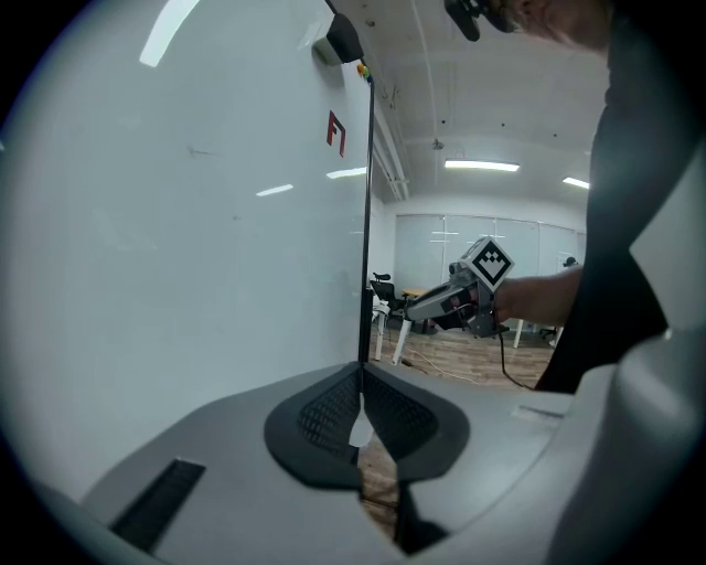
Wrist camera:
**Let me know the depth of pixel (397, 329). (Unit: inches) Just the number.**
117.9

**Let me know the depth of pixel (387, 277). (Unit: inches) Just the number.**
116.8

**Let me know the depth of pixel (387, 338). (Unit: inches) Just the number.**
103.3

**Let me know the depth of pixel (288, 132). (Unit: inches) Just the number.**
4.7

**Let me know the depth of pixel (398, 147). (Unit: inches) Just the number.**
89.9

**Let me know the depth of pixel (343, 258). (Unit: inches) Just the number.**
10.2

